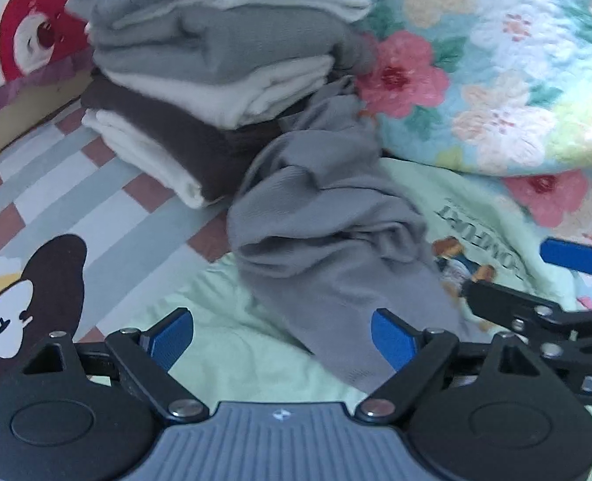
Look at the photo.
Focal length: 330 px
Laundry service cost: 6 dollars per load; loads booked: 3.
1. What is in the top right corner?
It is a piece of fabric with a colourful floral print.
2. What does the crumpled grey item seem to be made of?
It seems to be made of soft fabric.
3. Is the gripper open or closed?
The gripper is open.
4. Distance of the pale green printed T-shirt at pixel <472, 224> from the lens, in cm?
38.5 centimeters
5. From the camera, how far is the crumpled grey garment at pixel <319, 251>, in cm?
28.2 centimeters
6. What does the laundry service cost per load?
The laundry service costs 6 dollars per load.
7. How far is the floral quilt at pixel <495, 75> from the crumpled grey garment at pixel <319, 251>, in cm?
37.0 centimeters
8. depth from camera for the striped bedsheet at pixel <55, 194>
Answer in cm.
37.2 centimeters
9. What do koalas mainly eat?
Eucalyptus leaves
